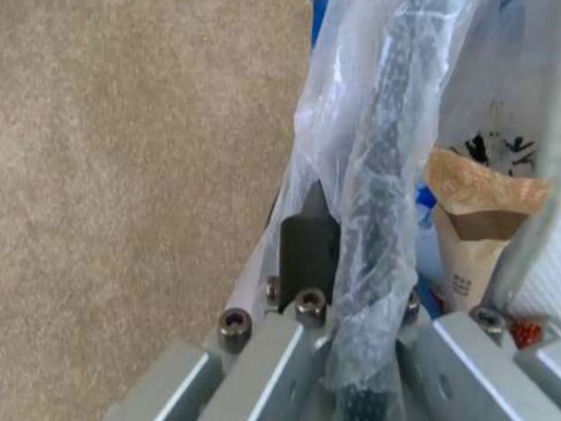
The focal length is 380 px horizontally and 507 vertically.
pixel (81, 376) z distance from camera: 42.2 cm
pixel (237, 420) z distance from camera: 7.0 cm
pixel (220, 252) z distance from camera: 47.6 cm
pixel (71, 313) z distance from camera: 43.6 cm
